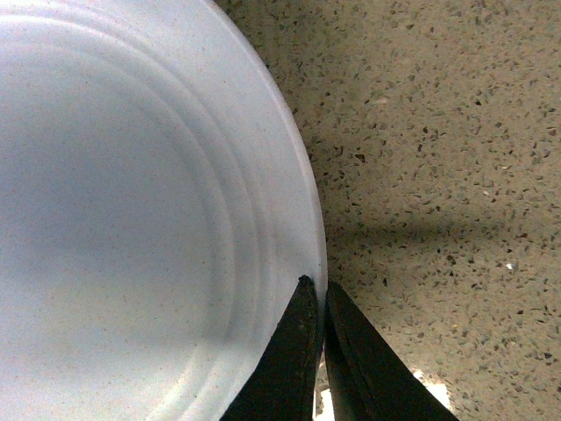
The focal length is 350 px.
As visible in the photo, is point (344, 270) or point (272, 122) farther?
point (344, 270)

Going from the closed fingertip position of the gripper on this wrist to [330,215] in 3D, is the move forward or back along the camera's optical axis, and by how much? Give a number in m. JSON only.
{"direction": "forward", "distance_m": 0.025}

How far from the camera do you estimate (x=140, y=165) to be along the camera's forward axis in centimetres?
12.1

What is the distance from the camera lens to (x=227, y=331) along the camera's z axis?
0.12 meters

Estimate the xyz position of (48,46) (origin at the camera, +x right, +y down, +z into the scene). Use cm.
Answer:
(-8.3, -6.0, 12.4)

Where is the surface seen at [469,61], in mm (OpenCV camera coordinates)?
(70, -57, 128)

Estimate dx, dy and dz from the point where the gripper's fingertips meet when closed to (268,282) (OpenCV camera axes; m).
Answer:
(-0.012, 0.000, 0.016)

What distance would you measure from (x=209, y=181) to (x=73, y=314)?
0.221ft

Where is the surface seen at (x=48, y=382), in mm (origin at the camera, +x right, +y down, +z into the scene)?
(-82, 59, 122)

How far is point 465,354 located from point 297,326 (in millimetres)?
83

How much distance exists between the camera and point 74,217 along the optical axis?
12.1 cm

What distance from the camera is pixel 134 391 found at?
4.77 inches

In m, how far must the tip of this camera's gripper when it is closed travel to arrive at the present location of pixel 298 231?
0.02

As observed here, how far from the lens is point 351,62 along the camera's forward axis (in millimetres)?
128

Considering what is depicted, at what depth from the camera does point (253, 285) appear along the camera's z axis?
4.66 inches

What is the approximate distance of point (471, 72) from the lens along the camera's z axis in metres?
0.13

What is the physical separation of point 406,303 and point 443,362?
0.03 metres

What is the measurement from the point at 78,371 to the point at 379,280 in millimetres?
112

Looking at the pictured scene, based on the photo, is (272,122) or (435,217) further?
(435,217)

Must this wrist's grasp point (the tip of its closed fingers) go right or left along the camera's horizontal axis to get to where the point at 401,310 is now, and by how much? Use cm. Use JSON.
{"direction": "right", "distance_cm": 3.6}

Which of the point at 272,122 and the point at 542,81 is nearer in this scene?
the point at 272,122

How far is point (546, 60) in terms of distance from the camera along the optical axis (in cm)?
12.7

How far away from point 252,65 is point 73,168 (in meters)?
0.07

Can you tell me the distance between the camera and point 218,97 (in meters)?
0.11
